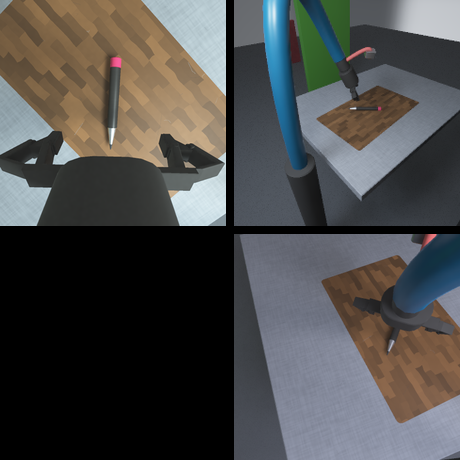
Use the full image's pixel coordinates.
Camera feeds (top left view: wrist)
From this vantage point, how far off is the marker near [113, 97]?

21.8 cm

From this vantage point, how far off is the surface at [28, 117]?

24.1 cm

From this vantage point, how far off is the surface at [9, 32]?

22.9 cm

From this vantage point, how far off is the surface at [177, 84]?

23.1 cm

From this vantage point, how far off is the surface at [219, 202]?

24.8 cm

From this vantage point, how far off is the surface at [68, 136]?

24.2 cm

